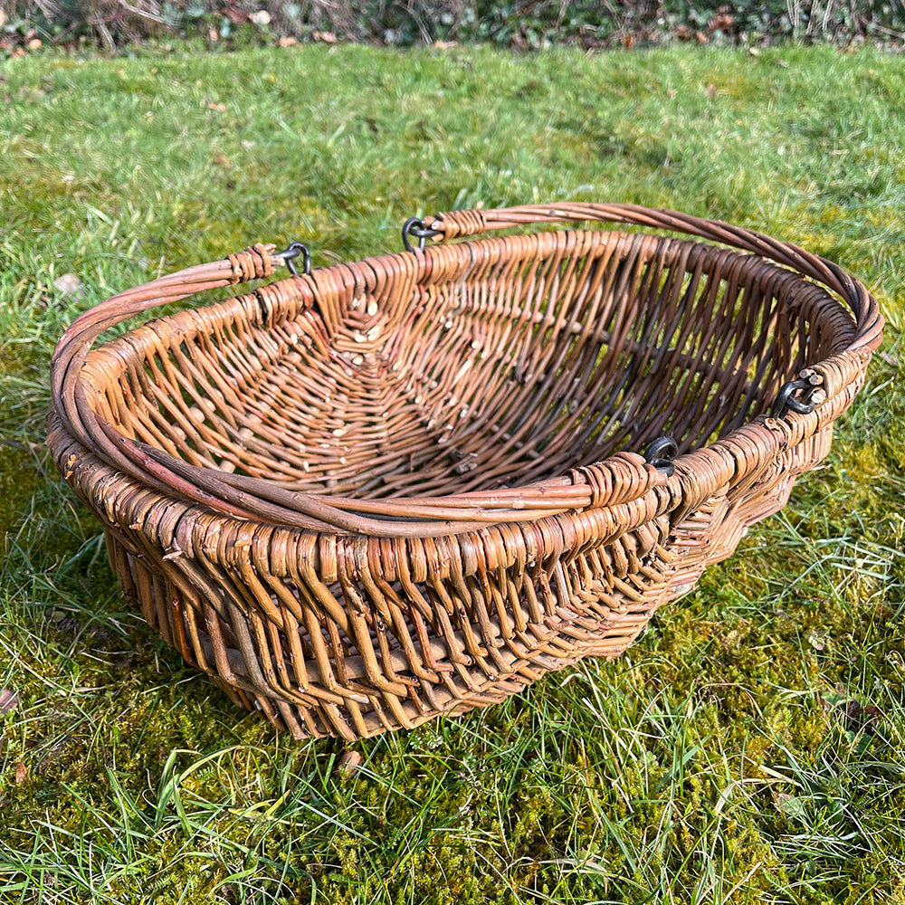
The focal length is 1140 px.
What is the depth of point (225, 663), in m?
0.631
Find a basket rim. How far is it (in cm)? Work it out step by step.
Pixel: (473, 503)
Edge pixels: (49, 440), (860, 376)
Size in pixels = sqrt((860 - 49)^2 + (440 - 376)^2) = 814 px
Real size ≈ 44.5 cm
Distance = focal length * real size / size in pixels = 1140 * 44.5 / 814 = 62.3 cm
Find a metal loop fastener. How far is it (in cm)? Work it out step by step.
Pixel: (791, 397)
Edge pixels: (770, 415), (823, 378)
Size in pixels = sqrt((823 - 770)^2 + (415 - 378)^2) = 65 px
Real size ≈ 3.9 cm
Distance = focal length * real size / size in pixels = 1140 * 3.9 / 65 = 68.4 cm
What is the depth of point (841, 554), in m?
0.875
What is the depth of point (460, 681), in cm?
66.9
